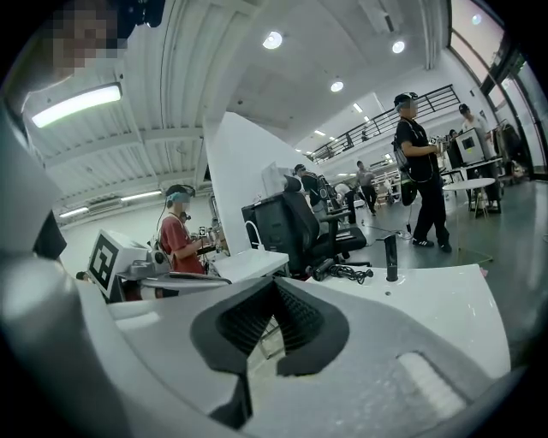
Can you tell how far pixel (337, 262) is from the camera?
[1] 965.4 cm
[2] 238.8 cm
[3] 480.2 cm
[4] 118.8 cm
[4] 118.8 cm

